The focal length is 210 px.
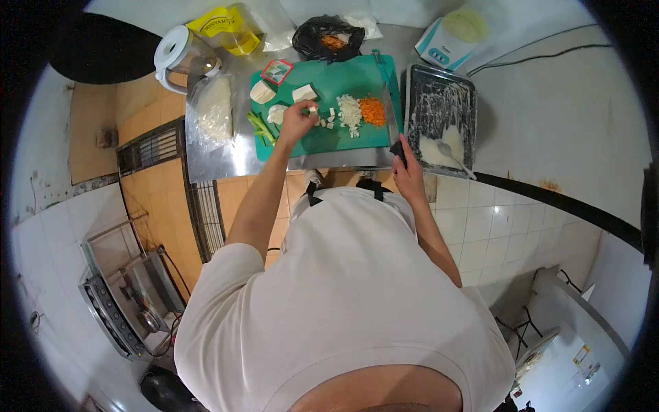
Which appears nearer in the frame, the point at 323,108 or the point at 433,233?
the point at 433,233

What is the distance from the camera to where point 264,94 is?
1.660 feet

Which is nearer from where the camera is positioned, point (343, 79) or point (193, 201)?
point (343, 79)

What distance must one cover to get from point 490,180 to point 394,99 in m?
0.586

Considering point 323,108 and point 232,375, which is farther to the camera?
point 323,108

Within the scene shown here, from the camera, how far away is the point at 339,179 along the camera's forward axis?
4.921 ft

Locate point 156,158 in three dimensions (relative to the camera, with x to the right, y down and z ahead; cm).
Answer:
(-186.4, -59.1, 157.6)

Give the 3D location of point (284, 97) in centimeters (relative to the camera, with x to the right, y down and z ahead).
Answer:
(-15.0, -35.5, 55.8)

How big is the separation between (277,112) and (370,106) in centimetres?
26.6

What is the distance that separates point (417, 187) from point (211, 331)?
458 mm

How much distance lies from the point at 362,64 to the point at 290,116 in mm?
287

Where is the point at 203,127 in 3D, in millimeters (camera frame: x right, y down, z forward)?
(-445, -297, 575)

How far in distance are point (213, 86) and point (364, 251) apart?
2.315ft

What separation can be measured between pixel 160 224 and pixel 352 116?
2.250m

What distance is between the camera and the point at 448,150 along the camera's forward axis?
0.594m

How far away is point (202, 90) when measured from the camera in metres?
0.526

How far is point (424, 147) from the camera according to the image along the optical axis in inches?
23.76

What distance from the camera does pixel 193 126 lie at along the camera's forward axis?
1.781 ft

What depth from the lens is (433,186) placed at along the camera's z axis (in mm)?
1470

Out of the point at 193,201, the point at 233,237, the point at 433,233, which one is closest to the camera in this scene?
the point at 233,237

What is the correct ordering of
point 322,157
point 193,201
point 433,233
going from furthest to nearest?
1. point 193,201
2. point 322,157
3. point 433,233

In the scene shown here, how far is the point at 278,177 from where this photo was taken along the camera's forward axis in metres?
0.454

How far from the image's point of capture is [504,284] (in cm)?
175.6
